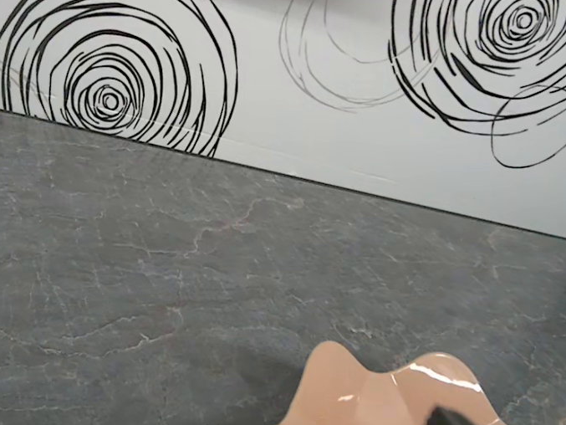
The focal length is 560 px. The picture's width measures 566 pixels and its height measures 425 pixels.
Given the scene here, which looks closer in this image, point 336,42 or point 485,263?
point 336,42

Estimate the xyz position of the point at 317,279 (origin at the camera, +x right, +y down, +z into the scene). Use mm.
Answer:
(26, 54, 561)

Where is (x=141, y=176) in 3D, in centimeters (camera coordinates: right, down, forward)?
(-14.8, -3.4, 56.7)

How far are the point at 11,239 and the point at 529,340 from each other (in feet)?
1.643

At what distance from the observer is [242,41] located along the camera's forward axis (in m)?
0.644

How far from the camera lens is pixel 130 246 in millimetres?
479

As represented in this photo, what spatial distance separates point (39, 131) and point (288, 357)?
32.5cm

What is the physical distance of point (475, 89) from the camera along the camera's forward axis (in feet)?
2.502

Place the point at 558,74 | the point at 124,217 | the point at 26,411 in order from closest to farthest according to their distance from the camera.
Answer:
the point at 26,411, the point at 124,217, the point at 558,74

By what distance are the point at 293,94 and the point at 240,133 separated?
0.261 ft

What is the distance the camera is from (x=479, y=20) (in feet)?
2.337

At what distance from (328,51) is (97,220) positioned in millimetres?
349

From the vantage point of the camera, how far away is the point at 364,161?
2.535ft

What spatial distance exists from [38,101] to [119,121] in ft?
0.325

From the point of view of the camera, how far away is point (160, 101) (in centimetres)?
65.3

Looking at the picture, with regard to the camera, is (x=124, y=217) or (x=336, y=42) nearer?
(x=124, y=217)

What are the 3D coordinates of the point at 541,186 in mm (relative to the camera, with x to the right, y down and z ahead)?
(345, -43, 875)

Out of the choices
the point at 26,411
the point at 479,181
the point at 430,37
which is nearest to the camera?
the point at 26,411

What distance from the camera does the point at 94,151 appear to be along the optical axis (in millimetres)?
565

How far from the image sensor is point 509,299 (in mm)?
683

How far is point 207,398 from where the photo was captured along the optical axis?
398 millimetres

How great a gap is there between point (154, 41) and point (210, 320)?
0.317 m

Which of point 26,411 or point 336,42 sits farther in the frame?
point 336,42
